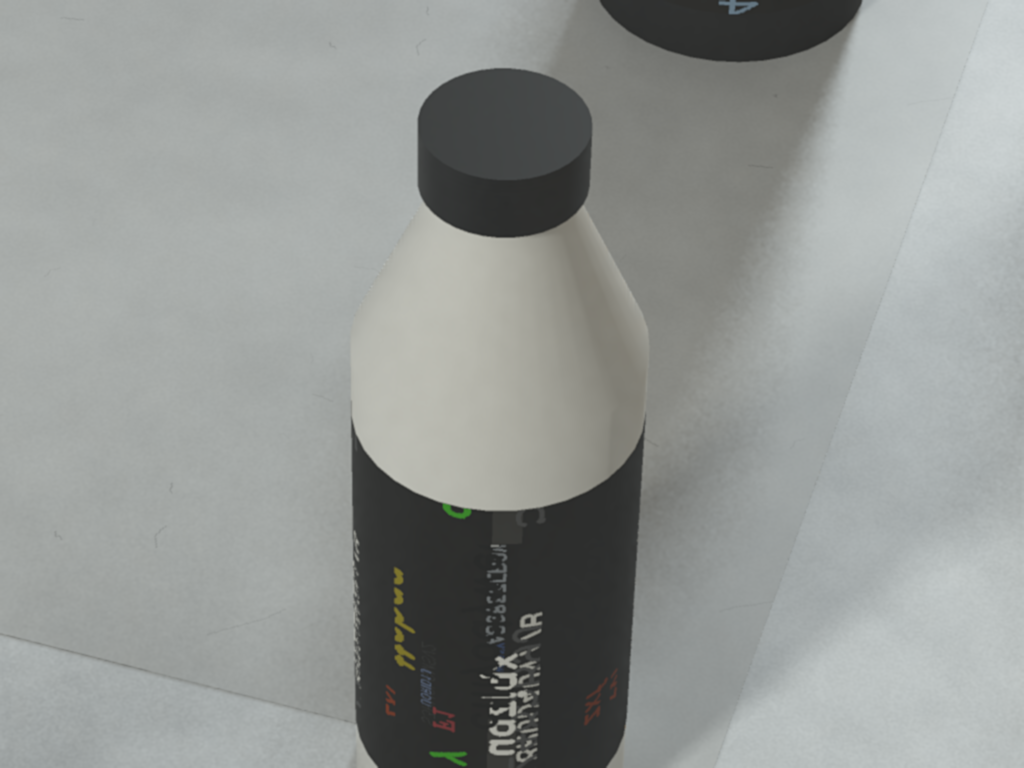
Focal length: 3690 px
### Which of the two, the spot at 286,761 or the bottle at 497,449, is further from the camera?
spot at 286,761

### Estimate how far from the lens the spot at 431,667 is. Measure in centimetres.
69.0

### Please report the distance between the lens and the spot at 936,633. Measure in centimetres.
77.3

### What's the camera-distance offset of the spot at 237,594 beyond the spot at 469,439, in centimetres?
13.1

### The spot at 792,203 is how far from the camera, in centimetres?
87.1

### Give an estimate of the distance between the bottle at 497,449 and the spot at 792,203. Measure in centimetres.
24.1

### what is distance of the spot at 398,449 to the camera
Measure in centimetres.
65.6

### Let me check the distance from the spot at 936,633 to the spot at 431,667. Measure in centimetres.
13.3

